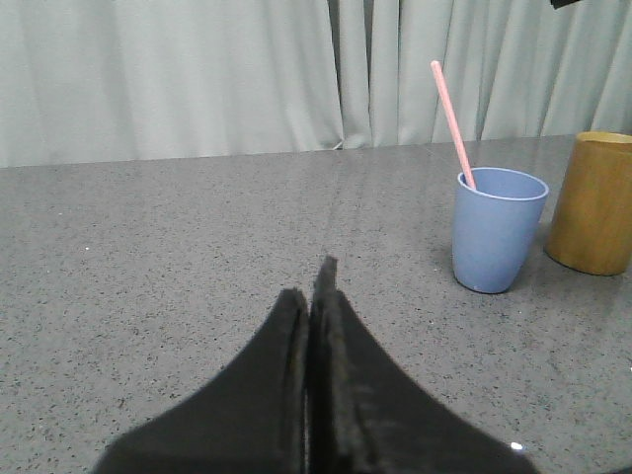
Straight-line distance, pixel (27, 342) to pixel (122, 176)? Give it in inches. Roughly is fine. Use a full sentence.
From pixel (27, 342) to pixel (122, 176) it is 14 inches.
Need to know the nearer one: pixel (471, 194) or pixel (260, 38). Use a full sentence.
Out of pixel (471, 194) and pixel (260, 38), closest to the camera is pixel (471, 194).
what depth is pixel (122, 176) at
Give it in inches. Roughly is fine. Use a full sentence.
Judging by eye, pixel (122, 176) is 28 inches from the camera.
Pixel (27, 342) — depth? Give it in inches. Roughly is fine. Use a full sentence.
Pixel (27, 342) has a depth from the camera of 15 inches.
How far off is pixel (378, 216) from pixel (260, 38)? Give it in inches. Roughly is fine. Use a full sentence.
Pixel (260, 38) and pixel (378, 216) sit about 14 inches from each other.
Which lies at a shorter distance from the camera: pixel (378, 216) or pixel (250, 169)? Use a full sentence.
From the camera's viewpoint, the closer of pixel (378, 216) and pixel (250, 169) is pixel (378, 216).
